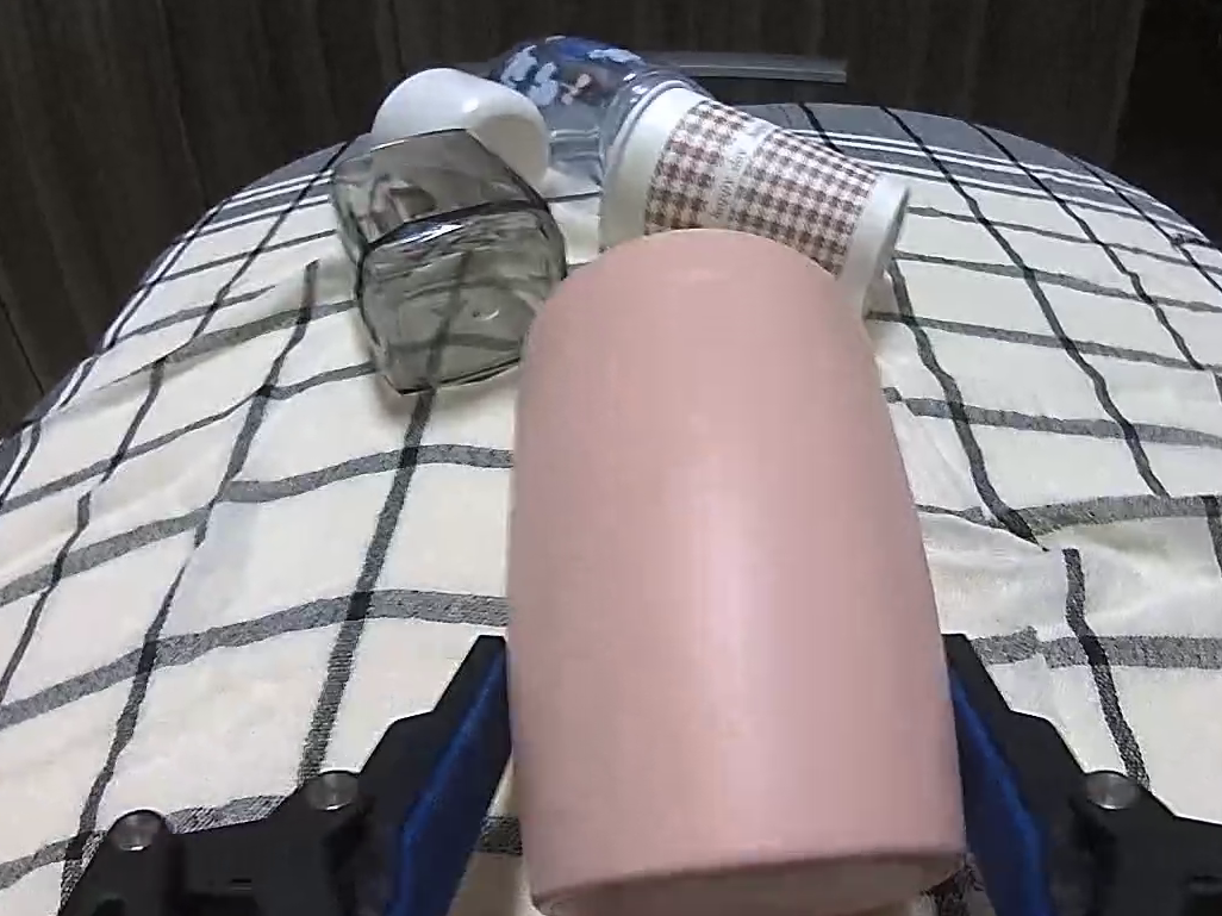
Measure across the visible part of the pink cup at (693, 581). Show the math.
Real size: about 6.0 cm
Endpoints: (510, 599), (923, 559)
Size in pixels = sqrt((923 - 510)^2 + (599 - 559)^2) = 415 px
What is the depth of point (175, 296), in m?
0.268
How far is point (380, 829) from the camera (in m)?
0.068
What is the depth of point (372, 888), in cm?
6.2
